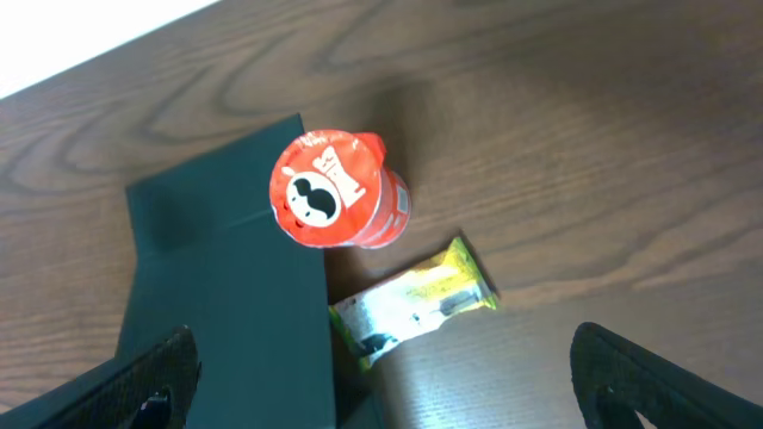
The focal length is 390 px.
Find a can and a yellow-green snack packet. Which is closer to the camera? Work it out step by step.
Can: at (340, 198), depth ≈ 22.7 cm
Yellow-green snack packet: at (398, 310), depth ≈ 28.5 cm
Comparison: 22.7 < 28.5
Closer to the camera: can
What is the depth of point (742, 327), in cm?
25.0
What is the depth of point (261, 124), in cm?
35.6
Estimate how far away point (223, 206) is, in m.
0.355
